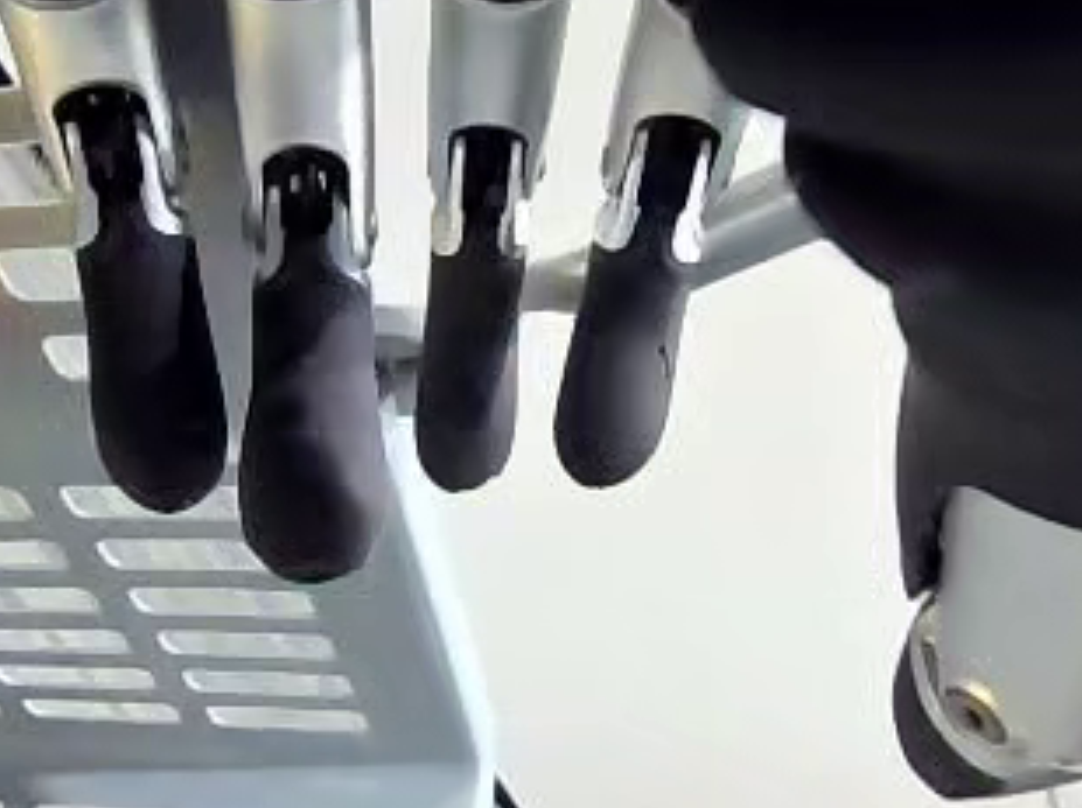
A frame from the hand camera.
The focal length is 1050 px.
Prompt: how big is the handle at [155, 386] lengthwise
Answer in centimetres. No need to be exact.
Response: Estimated 5 cm.

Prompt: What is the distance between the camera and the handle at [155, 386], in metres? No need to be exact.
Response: 0.14 m, roughly.

